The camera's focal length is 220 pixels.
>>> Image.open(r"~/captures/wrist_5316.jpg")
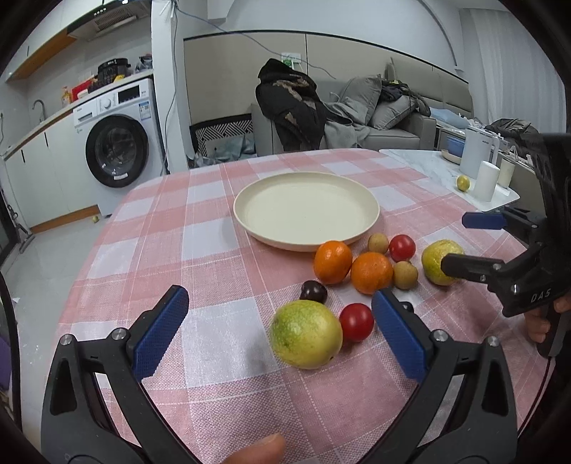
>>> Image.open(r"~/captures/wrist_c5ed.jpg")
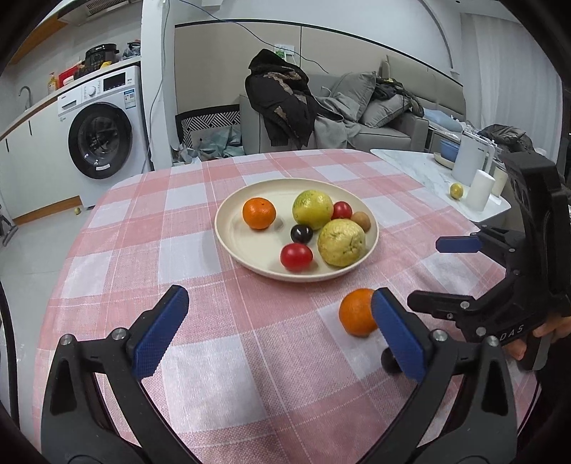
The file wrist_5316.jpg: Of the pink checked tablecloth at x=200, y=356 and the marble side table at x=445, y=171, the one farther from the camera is the marble side table.
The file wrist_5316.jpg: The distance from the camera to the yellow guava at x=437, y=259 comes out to 20.4 cm.
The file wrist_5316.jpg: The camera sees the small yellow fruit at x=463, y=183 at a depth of 64.3 cm.
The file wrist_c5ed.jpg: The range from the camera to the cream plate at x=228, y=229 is 31.6 cm.
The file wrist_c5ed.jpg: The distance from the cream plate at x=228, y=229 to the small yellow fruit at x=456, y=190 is 85.8 cm.
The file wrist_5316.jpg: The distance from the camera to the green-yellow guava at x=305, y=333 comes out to 14.2 cm.
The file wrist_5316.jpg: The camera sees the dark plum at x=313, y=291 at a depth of 21.0 cm.
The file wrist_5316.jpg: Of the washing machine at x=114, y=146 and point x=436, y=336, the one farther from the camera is the washing machine at x=114, y=146.
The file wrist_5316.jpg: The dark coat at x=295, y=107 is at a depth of 120.6 cm.
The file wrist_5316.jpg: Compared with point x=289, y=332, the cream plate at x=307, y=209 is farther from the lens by 23.0 cm.
